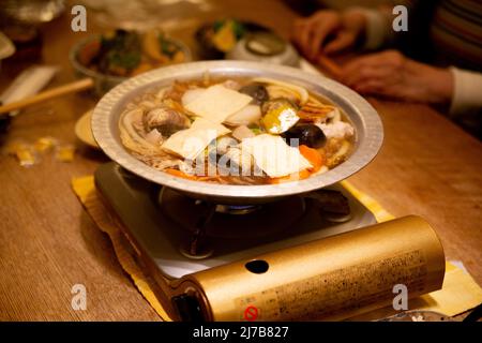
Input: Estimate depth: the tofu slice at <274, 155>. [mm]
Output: 791 millimeters
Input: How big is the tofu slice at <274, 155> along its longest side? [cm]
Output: 7.1 centimeters
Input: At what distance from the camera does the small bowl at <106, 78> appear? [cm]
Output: 107.4 centimeters
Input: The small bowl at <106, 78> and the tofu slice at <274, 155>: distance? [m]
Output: 0.370 meters
